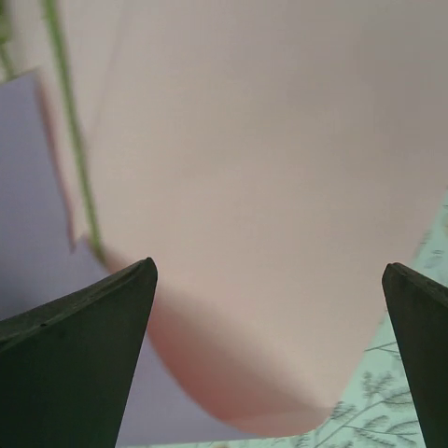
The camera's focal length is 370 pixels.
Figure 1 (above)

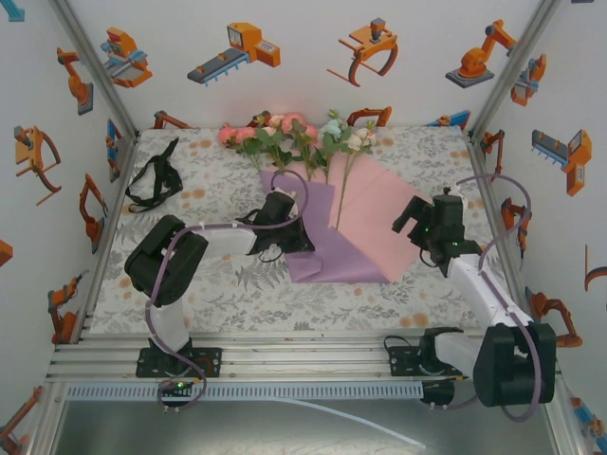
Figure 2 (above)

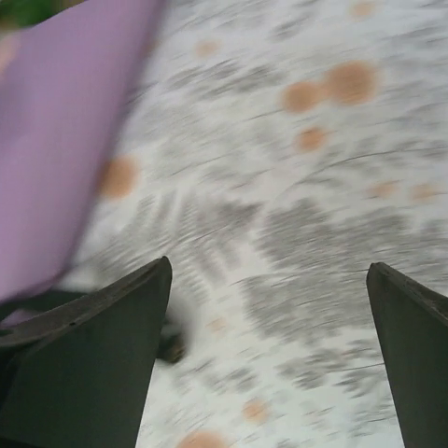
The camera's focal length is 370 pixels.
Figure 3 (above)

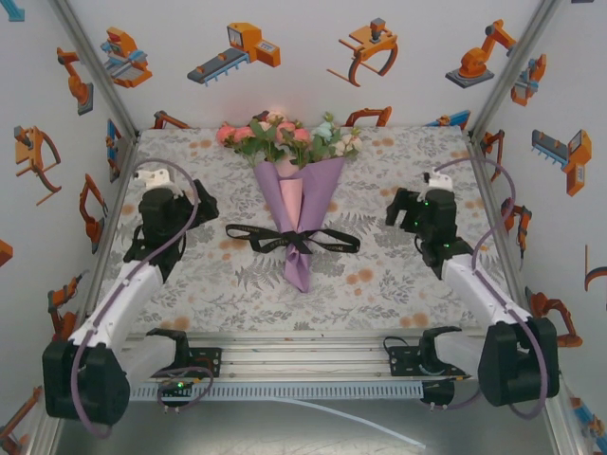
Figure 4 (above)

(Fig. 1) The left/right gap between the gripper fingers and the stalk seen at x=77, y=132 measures 6 inches to the left.
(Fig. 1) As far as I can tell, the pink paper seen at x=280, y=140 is 9 inches from the camera.
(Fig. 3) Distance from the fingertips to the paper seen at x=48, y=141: 9 inches.
